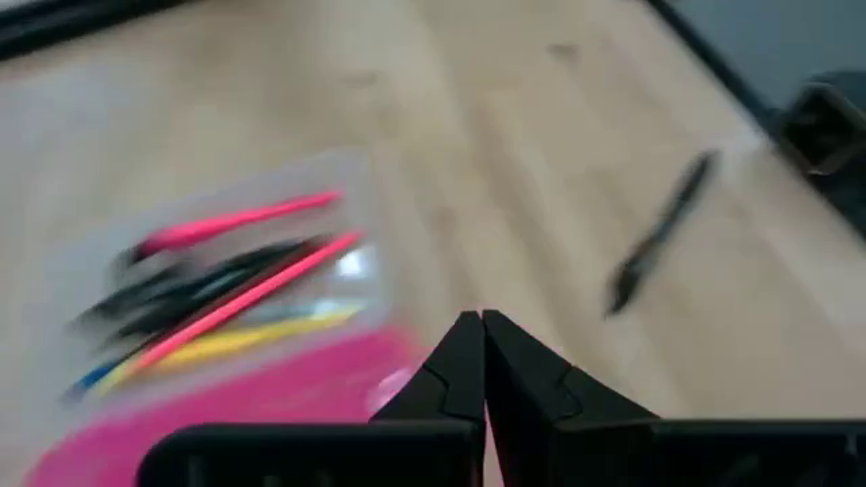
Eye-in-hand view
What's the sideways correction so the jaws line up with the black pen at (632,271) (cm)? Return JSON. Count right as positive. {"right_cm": 10.8}
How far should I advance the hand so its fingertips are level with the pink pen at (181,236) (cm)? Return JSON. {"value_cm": 19.3}
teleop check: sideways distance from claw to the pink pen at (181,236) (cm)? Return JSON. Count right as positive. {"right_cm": -18.9}
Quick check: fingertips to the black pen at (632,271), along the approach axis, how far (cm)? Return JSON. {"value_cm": 14.7}
